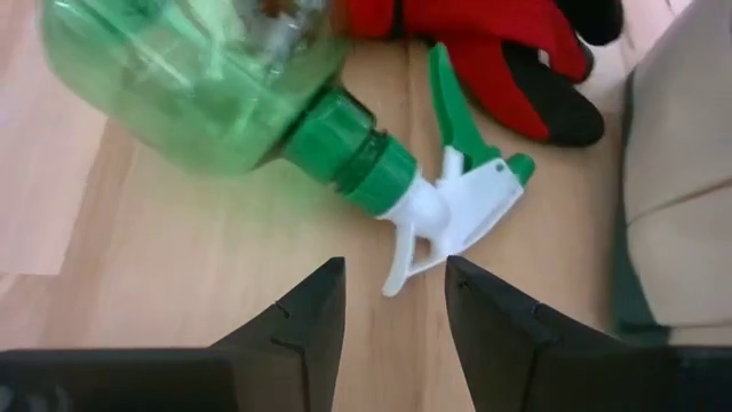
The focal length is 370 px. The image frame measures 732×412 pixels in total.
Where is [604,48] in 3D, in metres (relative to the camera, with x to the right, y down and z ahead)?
(0.149, -0.098, 0.227)

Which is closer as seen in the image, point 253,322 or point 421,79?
point 253,322

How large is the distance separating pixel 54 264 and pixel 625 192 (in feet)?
0.787

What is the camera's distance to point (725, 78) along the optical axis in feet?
0.421

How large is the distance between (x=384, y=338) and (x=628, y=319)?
3.99 inches

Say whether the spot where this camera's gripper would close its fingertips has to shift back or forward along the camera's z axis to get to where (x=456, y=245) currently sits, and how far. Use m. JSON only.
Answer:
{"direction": "forward", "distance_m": 0.042}

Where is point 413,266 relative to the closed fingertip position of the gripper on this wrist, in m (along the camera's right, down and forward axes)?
(0.010, 0.005, 0.040)

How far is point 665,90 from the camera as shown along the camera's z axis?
153mm

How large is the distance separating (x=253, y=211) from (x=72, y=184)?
7.2 cm

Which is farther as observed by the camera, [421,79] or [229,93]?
[421,79]

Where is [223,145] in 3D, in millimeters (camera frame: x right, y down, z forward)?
(-41, -19, 111)

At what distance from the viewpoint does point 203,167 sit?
0.385 feet

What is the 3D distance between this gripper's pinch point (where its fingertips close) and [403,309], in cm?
5.0

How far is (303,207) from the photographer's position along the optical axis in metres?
0.161

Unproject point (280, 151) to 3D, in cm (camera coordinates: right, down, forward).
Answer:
(-2.8, -2.0, 12.9)

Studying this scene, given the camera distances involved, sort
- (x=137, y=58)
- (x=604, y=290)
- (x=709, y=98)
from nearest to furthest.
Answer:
(x=137, y=58) → (x=709, y=98) → (x=604, y=290)

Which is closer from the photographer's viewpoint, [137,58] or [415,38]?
[137,58]

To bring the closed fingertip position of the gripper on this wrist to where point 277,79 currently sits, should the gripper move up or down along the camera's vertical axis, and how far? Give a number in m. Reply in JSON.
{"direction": "up", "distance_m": 0.056}

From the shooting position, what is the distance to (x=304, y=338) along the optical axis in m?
0.061

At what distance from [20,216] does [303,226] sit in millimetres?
108

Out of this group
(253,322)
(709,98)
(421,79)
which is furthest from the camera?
(421,79)

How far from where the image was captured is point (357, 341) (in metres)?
0.146

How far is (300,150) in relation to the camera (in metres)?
0.129

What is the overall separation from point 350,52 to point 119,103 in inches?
4.82

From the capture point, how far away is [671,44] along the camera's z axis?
0.157 m

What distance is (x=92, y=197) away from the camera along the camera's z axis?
0.487ft

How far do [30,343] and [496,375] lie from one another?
6.01 inches
